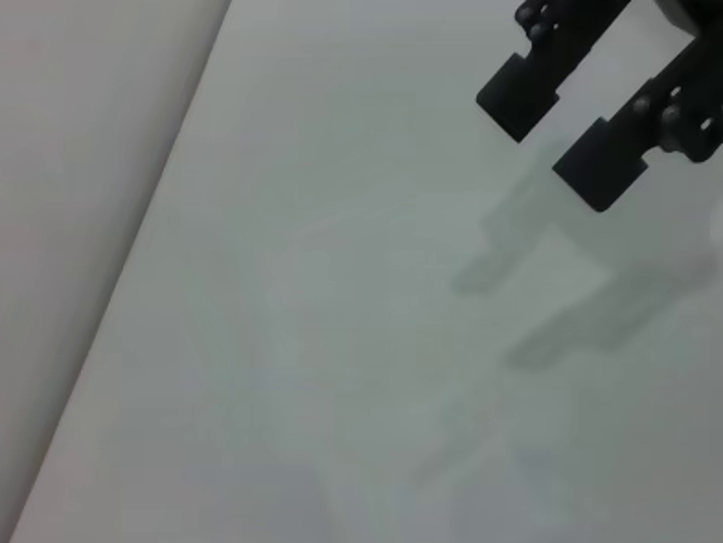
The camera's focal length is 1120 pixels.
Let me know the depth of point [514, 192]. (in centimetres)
44.8 cm
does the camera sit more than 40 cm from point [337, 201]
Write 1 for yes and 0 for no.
1
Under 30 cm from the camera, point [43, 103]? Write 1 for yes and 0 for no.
0
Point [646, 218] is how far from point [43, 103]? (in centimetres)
25.8 cm
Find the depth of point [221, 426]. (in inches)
17.3 in
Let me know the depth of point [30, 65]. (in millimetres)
486 mm
